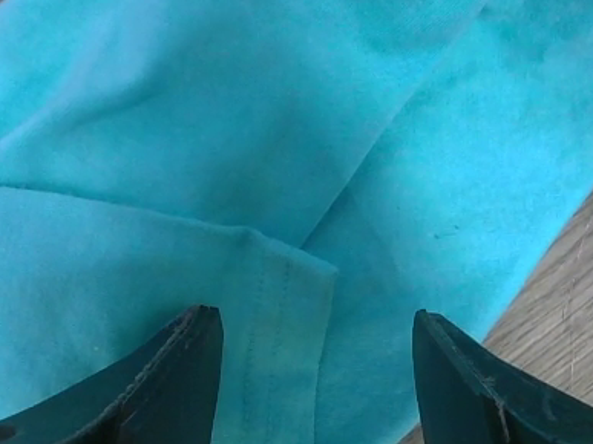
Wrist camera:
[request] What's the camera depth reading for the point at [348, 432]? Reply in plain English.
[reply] From the look of it, the point at [348, 432] is 15.7 centimeters from the camera.
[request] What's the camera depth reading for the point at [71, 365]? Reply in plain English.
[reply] From the look of it, the point at [71, 365] is 14.2 centimeters from the camera.
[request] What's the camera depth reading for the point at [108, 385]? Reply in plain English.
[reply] From the look of it, the point at [108, 385] is 9.4 centimeters from the camera.
